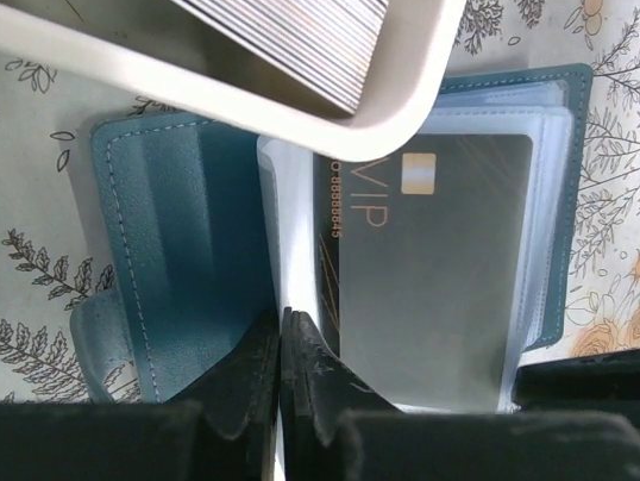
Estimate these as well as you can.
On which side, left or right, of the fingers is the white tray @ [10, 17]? left
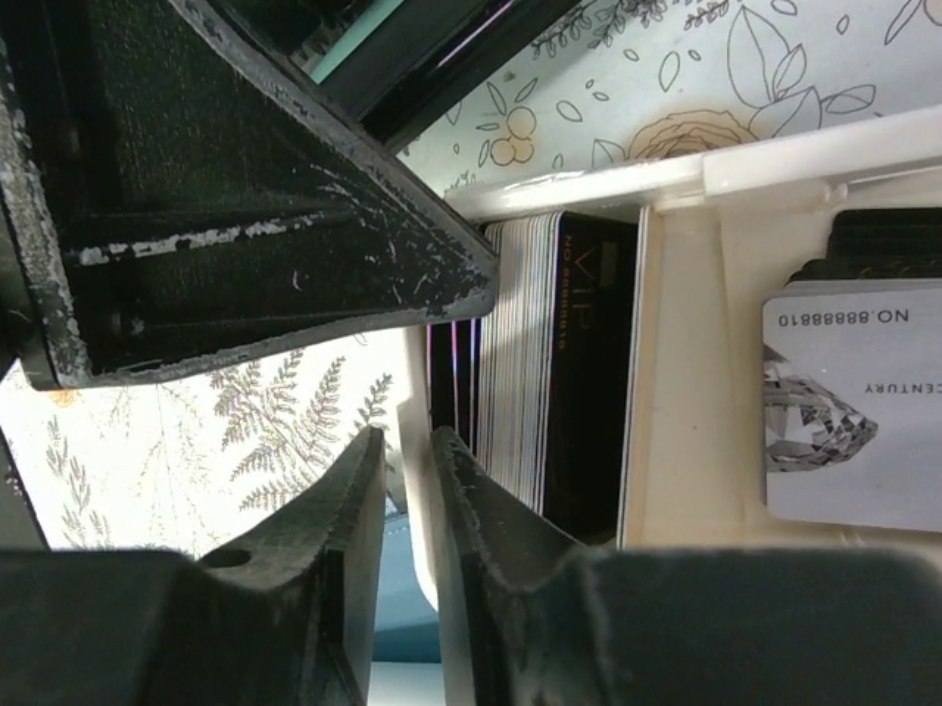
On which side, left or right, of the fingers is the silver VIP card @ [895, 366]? right
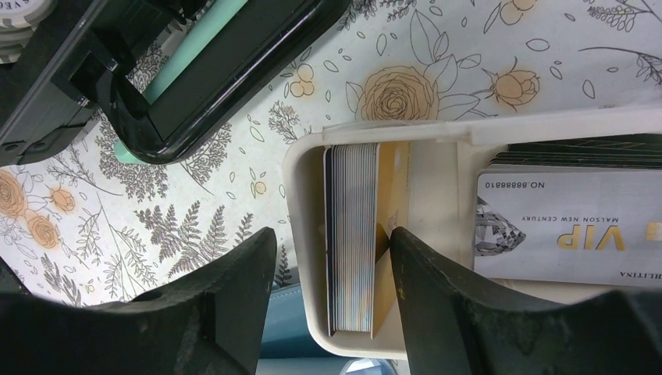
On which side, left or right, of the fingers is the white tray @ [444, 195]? right
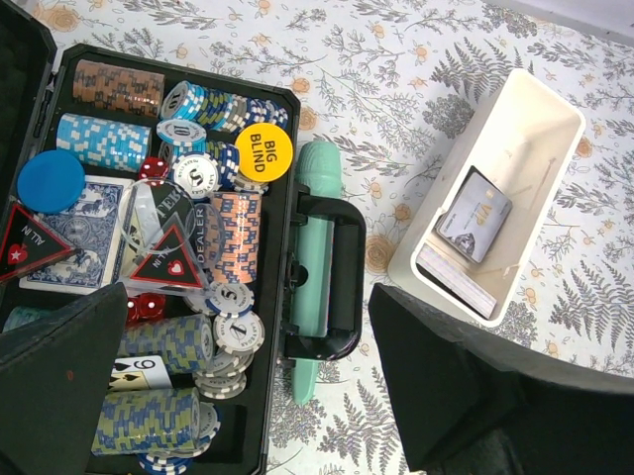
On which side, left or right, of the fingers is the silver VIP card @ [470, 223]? right
